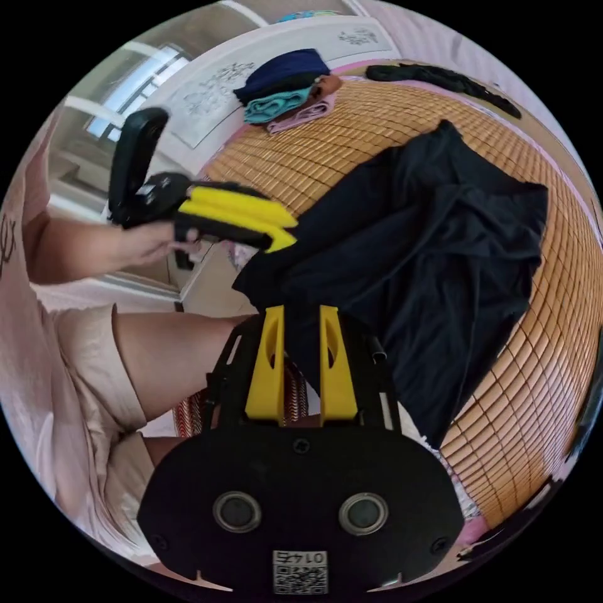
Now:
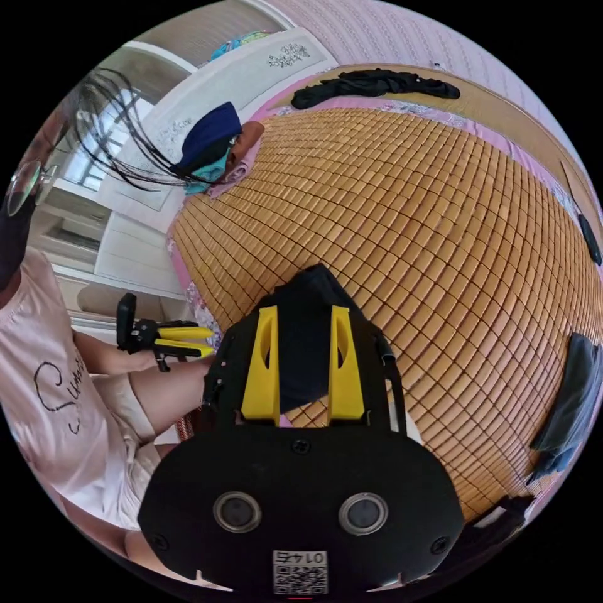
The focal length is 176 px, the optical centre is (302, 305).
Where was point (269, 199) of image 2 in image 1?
[366, 134]
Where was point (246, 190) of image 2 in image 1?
[327, 126]
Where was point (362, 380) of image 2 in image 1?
on the gripper
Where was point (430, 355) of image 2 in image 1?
[546, 311]
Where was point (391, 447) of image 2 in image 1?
on the gripper
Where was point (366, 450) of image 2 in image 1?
on the gripper
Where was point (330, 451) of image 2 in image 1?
on the gripper
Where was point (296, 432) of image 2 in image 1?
on the gripper
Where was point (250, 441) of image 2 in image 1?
on the gripper
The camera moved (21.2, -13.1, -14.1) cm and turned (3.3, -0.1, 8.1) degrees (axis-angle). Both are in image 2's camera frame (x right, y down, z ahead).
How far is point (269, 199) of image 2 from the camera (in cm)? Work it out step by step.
In image 1: (366, 134)
Lens distortion: too large to triangulate
Depth ≈ 48.9 cm
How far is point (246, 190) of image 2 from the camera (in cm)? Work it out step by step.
In image 1: (327, 126)
Lens distortion: too large to triangulate
Depth ≈ 56.2 cm
